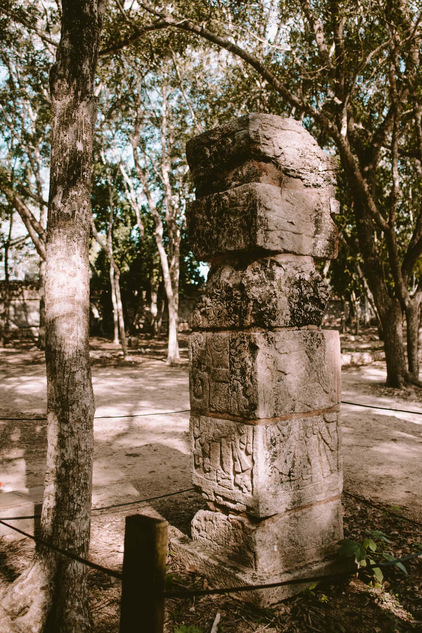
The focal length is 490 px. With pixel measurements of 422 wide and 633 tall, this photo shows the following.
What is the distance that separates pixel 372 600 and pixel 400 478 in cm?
260

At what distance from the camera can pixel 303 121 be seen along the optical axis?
15.6m

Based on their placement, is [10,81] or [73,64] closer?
[73,64]

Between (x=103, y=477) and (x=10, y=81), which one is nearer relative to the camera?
(x=103, y=477)

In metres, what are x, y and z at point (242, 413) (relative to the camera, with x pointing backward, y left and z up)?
(-3.04, -0.20, -0.60)

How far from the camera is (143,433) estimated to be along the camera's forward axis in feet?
25.2

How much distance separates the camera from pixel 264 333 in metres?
3.04

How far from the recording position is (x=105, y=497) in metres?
4.81

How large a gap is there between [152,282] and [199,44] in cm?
1564

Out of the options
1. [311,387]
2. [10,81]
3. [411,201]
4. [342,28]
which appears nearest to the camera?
[311,387]

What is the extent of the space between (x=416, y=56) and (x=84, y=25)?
8.68 metres

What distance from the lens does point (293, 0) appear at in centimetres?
968

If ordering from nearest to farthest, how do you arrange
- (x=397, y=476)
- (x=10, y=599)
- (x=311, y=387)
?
(x=10, y=599) → (x=311, y=387) → (x=397, y=476)

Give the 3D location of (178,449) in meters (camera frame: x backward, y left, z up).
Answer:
(-6.76, 0.44, -1.82)

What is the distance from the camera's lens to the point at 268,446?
118 inches

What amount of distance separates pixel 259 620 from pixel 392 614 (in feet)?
2.58

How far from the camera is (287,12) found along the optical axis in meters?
10.4

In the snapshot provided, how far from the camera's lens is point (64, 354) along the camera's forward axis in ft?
9.37

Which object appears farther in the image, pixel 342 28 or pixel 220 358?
pixel 342 28

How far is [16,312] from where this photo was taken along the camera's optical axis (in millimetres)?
25031

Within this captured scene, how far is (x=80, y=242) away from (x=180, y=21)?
674cm

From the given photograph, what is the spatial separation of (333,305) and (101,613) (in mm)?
33201

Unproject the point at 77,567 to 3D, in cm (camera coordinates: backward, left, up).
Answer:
(-279, 75, -142)
